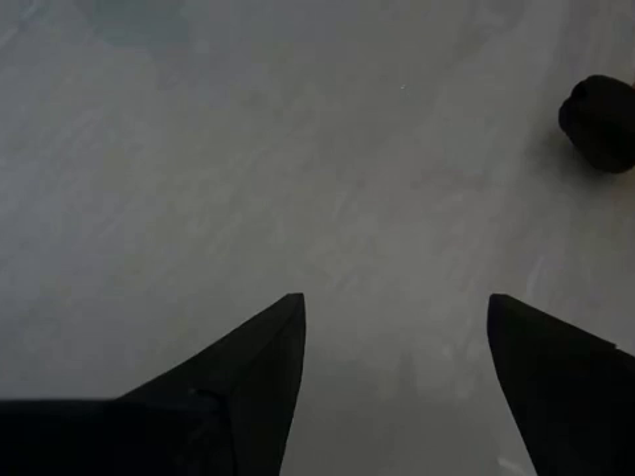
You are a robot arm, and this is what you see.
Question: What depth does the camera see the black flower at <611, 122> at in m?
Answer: Approx. 0.170 m

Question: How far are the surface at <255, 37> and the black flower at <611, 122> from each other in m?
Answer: Approx. 0.180 m

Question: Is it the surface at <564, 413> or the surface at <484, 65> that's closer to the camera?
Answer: The surface at <564, 413>

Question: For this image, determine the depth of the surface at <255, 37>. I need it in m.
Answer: Approx. 0.234 m

